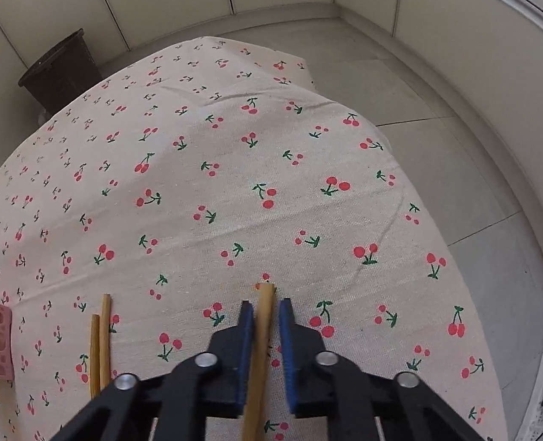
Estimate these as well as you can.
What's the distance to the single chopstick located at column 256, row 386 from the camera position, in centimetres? 10.2 cm, roughly.
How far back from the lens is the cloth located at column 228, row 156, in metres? I'd say 0.168 m.
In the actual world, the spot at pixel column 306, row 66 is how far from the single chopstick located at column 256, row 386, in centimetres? That's roughly 32.9 cm.
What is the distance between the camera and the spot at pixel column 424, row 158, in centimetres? Maybe 47.7 cm.
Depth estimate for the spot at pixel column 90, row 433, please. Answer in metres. 0.040 m, roughly.
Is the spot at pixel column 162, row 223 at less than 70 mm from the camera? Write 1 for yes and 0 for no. 0
